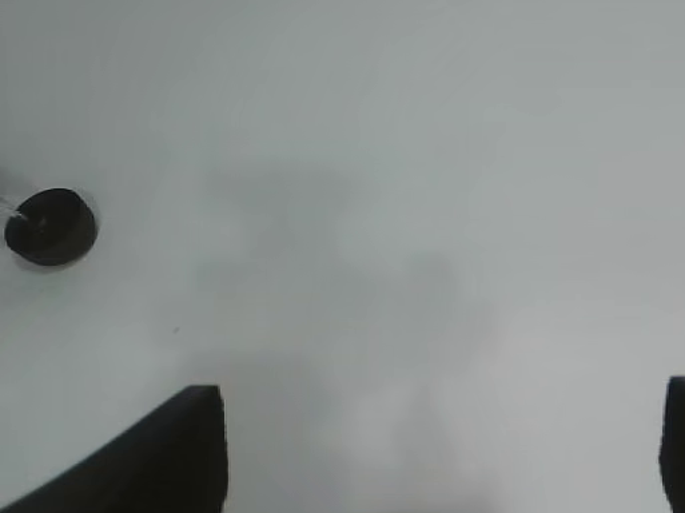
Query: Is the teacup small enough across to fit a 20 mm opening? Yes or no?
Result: no
